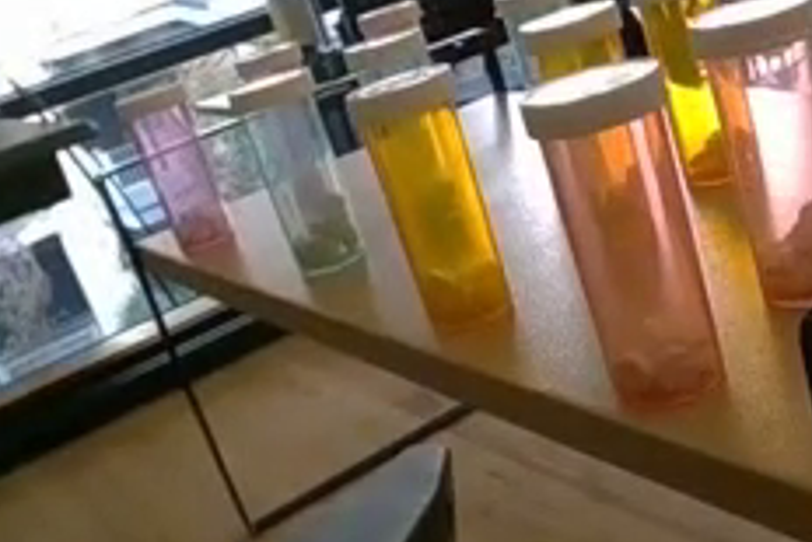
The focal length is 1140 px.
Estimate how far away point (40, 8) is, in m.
3.531
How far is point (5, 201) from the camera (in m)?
1.033
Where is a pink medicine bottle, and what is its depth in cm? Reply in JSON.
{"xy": [589, 113], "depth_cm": 19.5}
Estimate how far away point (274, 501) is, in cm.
55.0
